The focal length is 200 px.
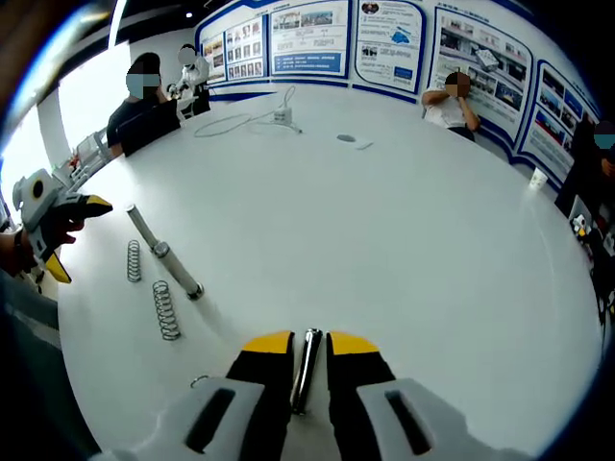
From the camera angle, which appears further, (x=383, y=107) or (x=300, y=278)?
(x=383, y=107)

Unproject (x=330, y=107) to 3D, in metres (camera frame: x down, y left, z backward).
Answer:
(-0.453, -0.065, -0.599)

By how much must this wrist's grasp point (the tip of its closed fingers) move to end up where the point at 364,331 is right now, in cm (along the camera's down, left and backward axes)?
(0.5, -3.4, -0.2)

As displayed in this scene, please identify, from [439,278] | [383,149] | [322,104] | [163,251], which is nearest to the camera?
[163,251]

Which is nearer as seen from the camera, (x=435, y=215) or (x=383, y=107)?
(x=435, y=215)

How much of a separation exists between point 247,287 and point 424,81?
6.883ft

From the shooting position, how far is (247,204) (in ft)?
0.719

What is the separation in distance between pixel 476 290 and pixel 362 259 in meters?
0.125

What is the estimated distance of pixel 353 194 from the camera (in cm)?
23.5

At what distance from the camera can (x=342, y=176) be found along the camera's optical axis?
26.4cm

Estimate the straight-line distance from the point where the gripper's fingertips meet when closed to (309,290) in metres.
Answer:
0.033

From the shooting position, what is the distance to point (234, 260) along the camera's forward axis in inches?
6.57

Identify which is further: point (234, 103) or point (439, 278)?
point (234, 103)

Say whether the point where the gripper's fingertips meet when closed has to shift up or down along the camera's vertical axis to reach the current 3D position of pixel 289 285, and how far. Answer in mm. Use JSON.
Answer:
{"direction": "up", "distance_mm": 24}

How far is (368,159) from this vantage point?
0.306 m

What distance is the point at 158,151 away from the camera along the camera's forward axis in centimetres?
38.1

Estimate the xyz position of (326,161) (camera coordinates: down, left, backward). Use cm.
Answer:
(-11.4, -2.3, -29.1)

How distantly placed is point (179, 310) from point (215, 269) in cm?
5.0

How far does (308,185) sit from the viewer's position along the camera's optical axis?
0.245 metres

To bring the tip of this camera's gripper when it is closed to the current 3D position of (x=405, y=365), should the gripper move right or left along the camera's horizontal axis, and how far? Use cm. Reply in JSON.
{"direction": "right", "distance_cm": 6.2}

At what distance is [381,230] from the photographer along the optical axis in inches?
7.69

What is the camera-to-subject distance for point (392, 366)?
4.29 inches

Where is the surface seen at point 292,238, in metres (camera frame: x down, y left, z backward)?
(0.002, 0.017, -0.185)

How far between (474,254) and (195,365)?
28.6 cm

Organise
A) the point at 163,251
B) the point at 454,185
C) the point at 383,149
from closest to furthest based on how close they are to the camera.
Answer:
the point at 163,251, the point at 454,185, the point at 383,149

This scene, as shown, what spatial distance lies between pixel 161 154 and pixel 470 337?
621 millimetres

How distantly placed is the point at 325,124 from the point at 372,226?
1.170 feet
